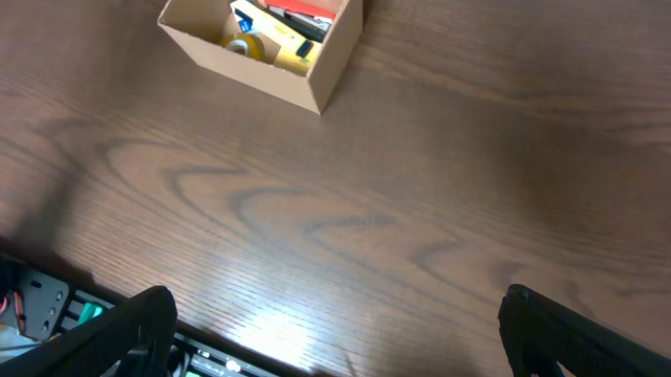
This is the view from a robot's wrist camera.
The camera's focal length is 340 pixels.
Q1. Name the horizontal side of the gripper, as seen in the picture, where the yellow highlighter near <299, 48> is.
A1. Left

Q2. If the robot picked up the yellow highlighter near <299, 48>, would it need to carry it left or right to reach the box near <196, 20>?
A2. Left

